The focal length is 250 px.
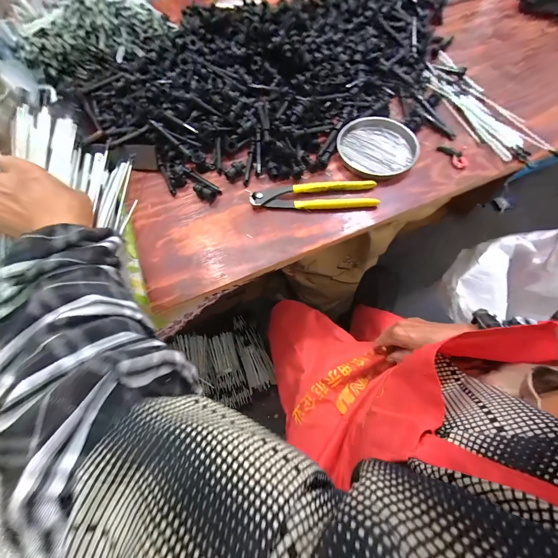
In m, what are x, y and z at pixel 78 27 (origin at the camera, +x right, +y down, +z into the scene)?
(-0.417, -0.523, 0.527)

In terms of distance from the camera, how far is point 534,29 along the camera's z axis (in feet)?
1.835

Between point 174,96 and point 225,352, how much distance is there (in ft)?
2.572

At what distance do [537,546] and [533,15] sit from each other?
962 mm

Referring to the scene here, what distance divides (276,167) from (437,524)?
1.446 feet

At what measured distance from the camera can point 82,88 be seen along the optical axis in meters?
0.494

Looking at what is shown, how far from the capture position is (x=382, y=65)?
1.615 ft

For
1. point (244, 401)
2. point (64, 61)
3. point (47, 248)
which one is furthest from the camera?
point (244, 401)

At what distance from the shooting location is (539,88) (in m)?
0.489

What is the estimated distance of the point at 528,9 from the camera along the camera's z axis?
564 mm

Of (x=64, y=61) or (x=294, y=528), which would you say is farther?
(x=64, y=61)

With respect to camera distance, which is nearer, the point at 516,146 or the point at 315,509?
the point at 315,509

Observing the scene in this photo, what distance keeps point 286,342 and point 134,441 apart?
452 mm

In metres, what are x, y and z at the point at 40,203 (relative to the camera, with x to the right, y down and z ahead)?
(-0.254, -0.081, 0.270)

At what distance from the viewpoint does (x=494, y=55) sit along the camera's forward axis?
52.4 centimetres

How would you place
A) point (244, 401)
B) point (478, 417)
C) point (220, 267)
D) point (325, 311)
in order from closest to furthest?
point (478, 417), point (220, 267), point (244, 401), point (325, 311)

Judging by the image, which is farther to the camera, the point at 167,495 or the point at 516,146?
the point at 516,146

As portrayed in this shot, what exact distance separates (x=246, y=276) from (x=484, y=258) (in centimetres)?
49.3

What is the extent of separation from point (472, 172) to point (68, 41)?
0.823 metres

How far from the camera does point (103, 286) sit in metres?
0.230

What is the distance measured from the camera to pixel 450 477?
0.415ft

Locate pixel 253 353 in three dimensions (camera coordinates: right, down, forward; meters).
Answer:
(-0.099, 0.288, 0.978)

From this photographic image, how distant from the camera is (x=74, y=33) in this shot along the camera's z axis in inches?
20.59
